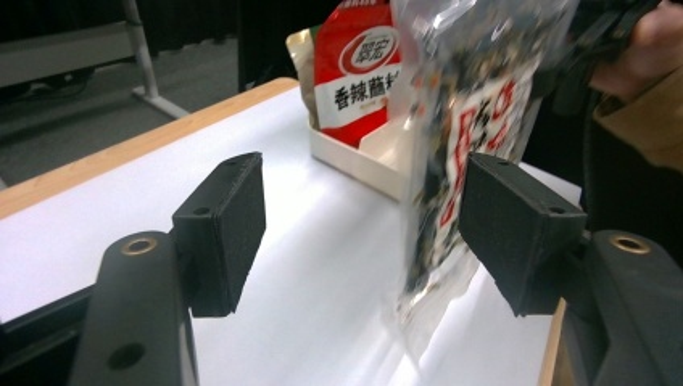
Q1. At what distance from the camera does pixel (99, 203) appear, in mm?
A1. 386mm.

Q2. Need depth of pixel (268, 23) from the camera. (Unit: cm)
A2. 147.1cm.

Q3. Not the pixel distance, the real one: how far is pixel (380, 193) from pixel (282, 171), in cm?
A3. 13.5cm.

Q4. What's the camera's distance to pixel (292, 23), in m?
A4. 1.451m.

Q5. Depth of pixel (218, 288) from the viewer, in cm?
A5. 7.8cm.

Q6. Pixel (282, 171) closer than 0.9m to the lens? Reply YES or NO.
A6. YES.

